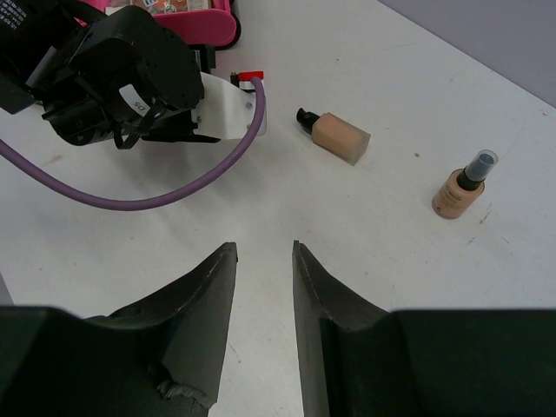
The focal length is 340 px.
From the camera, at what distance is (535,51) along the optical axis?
0.460m

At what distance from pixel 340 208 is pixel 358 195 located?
0.095 ft

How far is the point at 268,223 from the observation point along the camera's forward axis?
0.397m

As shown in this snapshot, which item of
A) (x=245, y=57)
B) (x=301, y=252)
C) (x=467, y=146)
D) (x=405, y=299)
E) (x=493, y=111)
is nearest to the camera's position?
(x=301, y=252)

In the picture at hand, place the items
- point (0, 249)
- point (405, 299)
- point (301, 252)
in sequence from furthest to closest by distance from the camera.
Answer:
point (0, 249) > point (405, 299) > point (301, 252)

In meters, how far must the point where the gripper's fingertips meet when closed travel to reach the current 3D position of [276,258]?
0.229

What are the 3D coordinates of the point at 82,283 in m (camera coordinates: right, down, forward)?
(-0.212, 0.076, 0.365)

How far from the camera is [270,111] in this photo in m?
0.482

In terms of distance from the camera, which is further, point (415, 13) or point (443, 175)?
point (415, 13)

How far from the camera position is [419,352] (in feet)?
0.103

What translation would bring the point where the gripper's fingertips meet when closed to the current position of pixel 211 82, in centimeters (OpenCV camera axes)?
(-5.0, -12.8, 13.8)

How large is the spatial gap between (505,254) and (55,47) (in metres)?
0.461

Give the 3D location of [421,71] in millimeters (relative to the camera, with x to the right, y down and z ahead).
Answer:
(220, -217, 517)

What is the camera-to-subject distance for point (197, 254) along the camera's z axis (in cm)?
37.9

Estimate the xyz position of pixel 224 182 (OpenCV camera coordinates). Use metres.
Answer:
(-0.067, -0.038, 0.425)

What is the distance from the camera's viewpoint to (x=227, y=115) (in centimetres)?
30.1

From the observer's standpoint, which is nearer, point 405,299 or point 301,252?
point 301,252

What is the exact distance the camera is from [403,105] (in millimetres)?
484

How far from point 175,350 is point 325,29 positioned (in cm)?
61.3

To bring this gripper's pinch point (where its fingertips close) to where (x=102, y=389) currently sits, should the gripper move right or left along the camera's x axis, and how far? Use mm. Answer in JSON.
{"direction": "left", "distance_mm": 17}

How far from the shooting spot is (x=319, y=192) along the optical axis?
1.367 ft

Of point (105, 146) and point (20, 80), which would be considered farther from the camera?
point (105, 146)

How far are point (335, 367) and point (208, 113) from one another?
290mm

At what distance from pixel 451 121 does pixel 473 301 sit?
0.252 meters

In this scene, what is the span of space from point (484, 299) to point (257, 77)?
12.55 inches

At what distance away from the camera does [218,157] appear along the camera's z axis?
0.444 metres

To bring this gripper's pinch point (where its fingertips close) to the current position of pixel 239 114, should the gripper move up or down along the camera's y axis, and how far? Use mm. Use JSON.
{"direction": "up", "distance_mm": 106}
